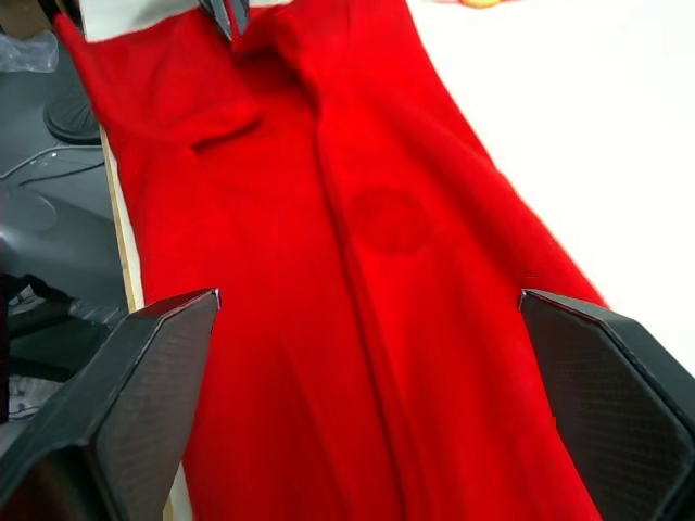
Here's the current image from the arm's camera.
more distant of point (x=560, y=403) / point (x=155, y=182)	point (x=155, y=182)
point (x=579, y=288) → point (x=560, y=403) length	10.4 centimeters
depth to point (x=305, y=348)	16.8 centimeters
point (x=155, y=182) ↔ point (x=243, y=20) distance	14.6 centimeters
point (x=305, y=348) distance from point (x=555, y=356)	10.1 centimeters
front-most of point (x=243, y=20), point (x=555, y=356)	point (x=555, y=356)
